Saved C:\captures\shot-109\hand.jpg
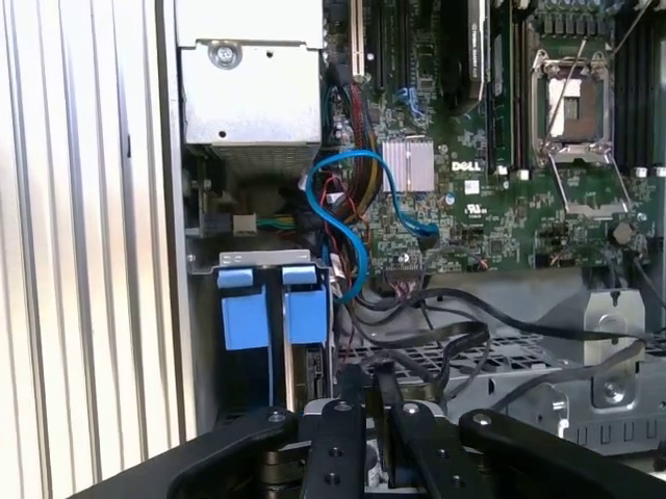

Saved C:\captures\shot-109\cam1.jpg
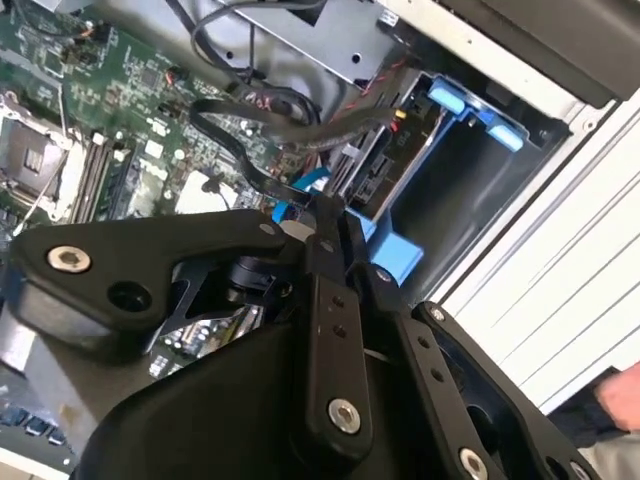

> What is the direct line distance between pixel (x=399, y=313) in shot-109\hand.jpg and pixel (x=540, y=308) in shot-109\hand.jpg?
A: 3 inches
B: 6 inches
B
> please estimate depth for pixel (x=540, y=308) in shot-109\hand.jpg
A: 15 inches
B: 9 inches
A
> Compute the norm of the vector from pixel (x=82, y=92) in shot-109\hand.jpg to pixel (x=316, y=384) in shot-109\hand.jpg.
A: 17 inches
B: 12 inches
B
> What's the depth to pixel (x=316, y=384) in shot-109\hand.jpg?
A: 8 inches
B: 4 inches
A
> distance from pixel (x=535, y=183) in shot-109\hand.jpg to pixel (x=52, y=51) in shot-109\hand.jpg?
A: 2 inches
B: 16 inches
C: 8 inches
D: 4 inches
B
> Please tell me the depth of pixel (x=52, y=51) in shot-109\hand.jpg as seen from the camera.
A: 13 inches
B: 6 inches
A
